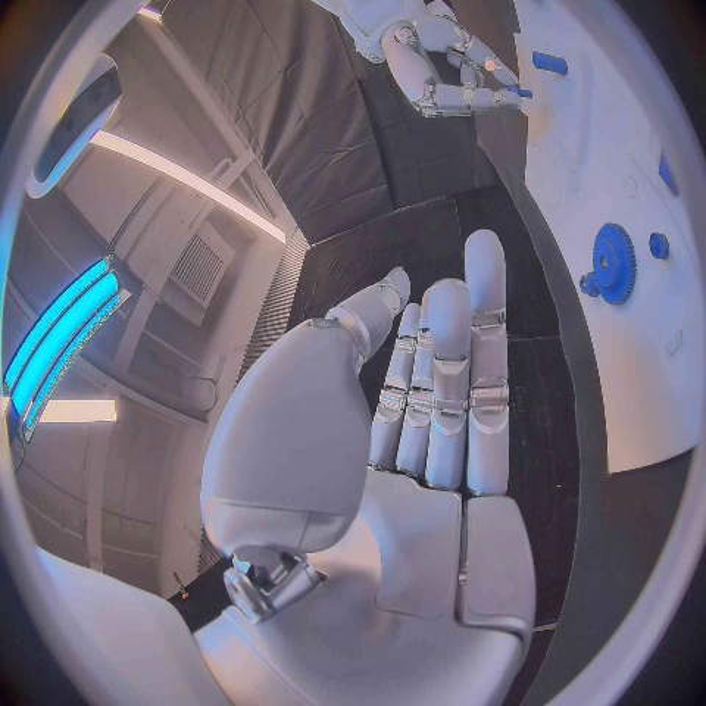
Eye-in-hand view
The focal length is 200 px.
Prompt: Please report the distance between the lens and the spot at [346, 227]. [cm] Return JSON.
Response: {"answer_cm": 133.4}

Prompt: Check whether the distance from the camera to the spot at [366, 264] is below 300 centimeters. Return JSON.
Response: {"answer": true}

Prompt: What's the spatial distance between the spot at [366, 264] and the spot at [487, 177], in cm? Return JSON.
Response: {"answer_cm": 82.2}

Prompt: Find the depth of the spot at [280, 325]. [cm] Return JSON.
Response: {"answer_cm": 121.9}

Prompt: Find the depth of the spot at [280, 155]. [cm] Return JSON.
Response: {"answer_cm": 98.5}

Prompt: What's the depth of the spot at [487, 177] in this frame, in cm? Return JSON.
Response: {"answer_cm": 80.1}

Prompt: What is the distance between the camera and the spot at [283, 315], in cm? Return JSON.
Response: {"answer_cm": 124.6}

